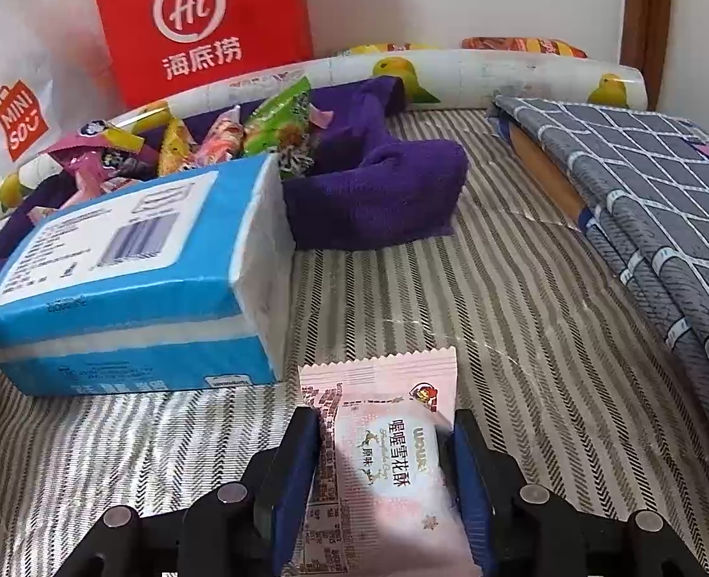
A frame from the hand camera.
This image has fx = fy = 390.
Depth estimate for the point at (x=236, y=27), please. Reply in plain English.

That's 0.335 m.

how far between the point at (x=236, y=27) and the point at (x=447, y=369)
Reply in plain English.

Straight line: 0.405 m.

Work out how much farther the point at (x=325, y=54) lies from the camera than the point at (x=517, y=353) does. Reply in plain English.

About 0.320 m.

Work out which of the point at (x=447, y=369) and the point at (x=349, y=105) is closer to the camera. Reply in plain English.

the point at (x=447, y=369)

Taking depth into account, what's the distance between the point at (x=161, y=479) and the point at (x=349, y=105)? Reply in plain English.

It's about 0.299 m.

In this image, is the point at (x=161, y=479) over 0.07 m away from the camera? Yes or no?

Yes.

How far does the point at (x=480, y=229) lie from the point of view of this shot? Reply in plain English.

The camera is 0.207 m from the point at (x=480, y=229).

Next, the distance between the point at (x=325, y=54) and the point at (x=517, y=353). Reply in plain English.

roughly 0.480 m

